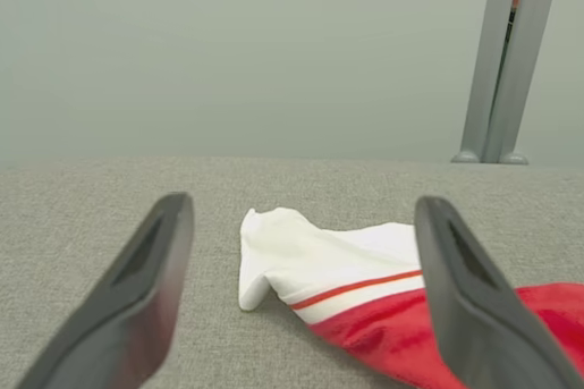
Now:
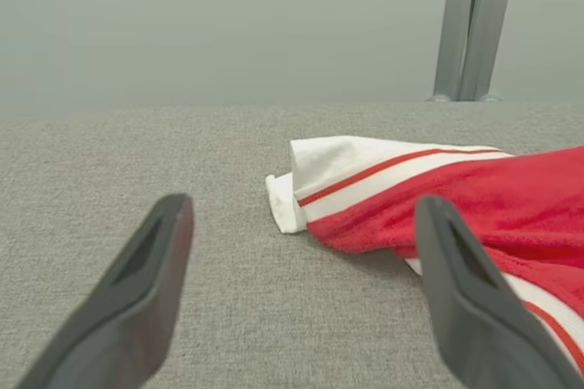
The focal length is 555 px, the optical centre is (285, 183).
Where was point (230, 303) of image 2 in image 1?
[285, 347]
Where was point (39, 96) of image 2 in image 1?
[86, 135]
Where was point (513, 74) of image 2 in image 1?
[538, 135]
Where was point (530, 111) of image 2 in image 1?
[556, 178]
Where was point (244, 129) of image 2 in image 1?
[290, 184]
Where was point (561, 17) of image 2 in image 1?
out of view
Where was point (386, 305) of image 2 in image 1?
hidden
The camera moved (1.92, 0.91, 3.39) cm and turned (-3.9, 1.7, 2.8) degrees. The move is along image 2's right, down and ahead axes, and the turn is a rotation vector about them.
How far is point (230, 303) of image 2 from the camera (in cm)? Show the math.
Same point in image 1: (285, 347)
Lens distortion: small
With the camera's turn undone = (285, 347) rotated by (3.9, -1.7, -2.8) degrees = (276, 307)
Shift in x = 276 - 230 = 46 px
Pixels from centre = 276 - 285 = -9 px
Depth = (focal length * move right - pixels from centre * move ahead) / shift = (555 * 1.92 - (-9) * 3.39) / 46 = (1065.6 - (-30.51)) / 46 = 1096.11 / 46 = 23.8 cm
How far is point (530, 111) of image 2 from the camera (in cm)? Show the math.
Same point in image 1: (556, 178)
Lens distortion: small
With the camera's turn undone = (556, 178) rotated by (3.9, -1.7, -2.8) degrees = (535, 128)
Shift in y = 128 - 111 = 17 px
Pixels from centre = 128 - 183 = -55 px
Depth = (focal length * move down - pixels from centre * move ahead) / shift = (555 * 0.91 - (-55) * 3.39) / 17 = (505.05 - (-186.45)) / 17 = 691.5 / 17 = 40.7 cm
